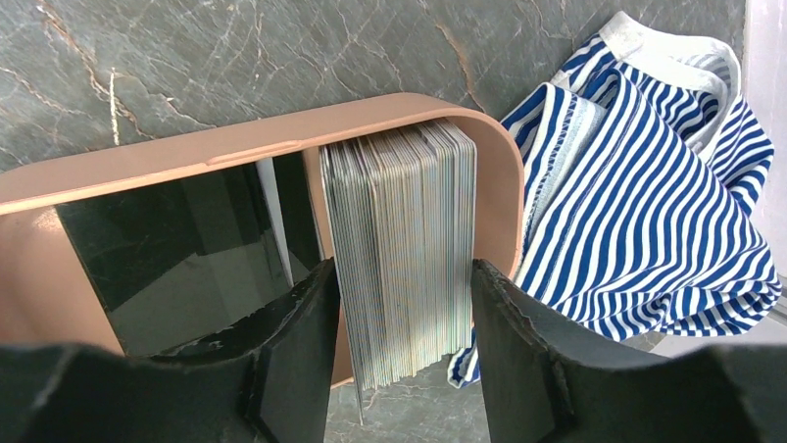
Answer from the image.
* **sideways alignment to the blue-white striped cloth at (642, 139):** right: 11.3cm
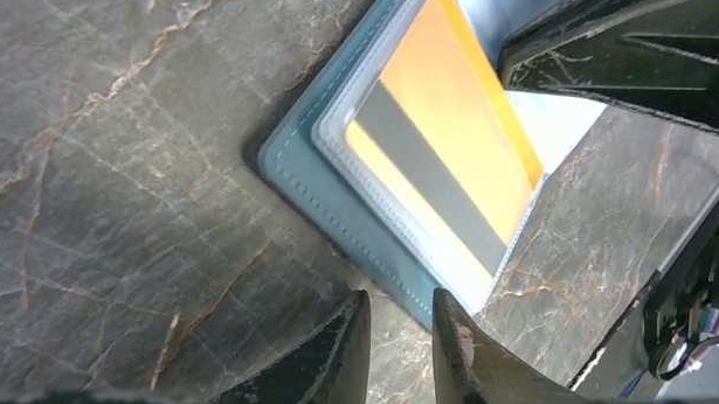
* **sideways alignment to the tan-gold credit card:** right: 1.1cm
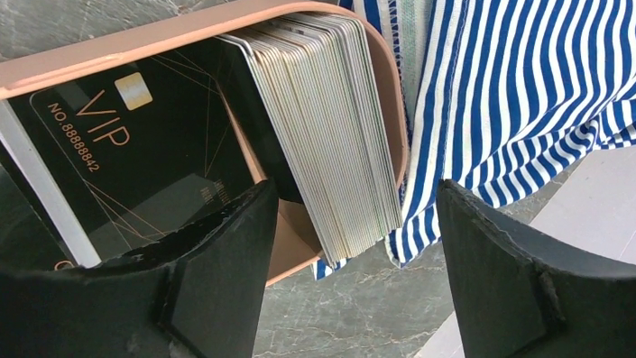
* **sideways alignment to the blue-and-white striped cloth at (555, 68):** right: 9.7cm
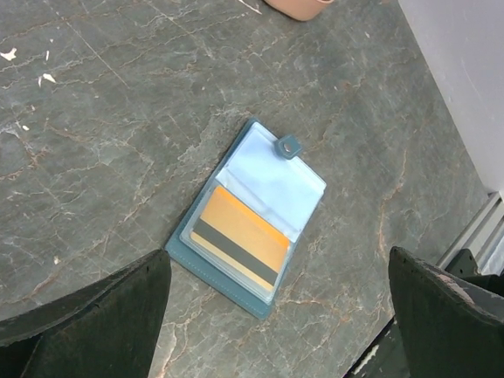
* **sideways alignment to the gold credit card:** left: 3.9cm
